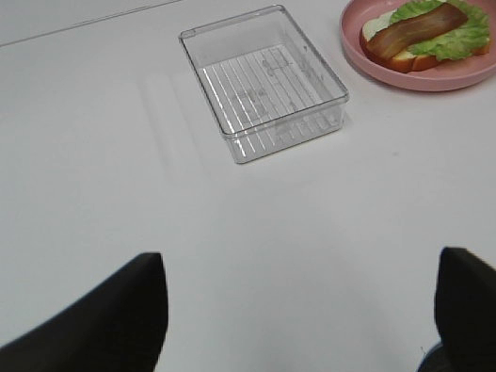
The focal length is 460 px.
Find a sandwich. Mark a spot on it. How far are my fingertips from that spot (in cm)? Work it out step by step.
Where the fingertips would meet: pixel (299, 282), depth ≈ 12.1 cm
Sandwich: pixel (429, 32), depth ≈ 54.6 cm
Forward = object depth - fingertip depth = 54.6 - 12.1 = 42.5 cm
Right of the fingertips ≈ 15.2 cm
Down from the fingertips ≈ -18.1 cm
Total distance = √(forward² + right² + down²) = √(42.5² + 15.2² + (-18.1)²) = 48.6 cm
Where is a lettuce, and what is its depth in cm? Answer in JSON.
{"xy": [455, 44], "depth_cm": 53.9}
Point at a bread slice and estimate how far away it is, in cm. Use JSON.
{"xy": [405, 62], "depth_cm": 53.3}
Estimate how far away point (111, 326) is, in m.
0.088
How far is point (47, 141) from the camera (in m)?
0.507
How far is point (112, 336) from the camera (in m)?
0.088
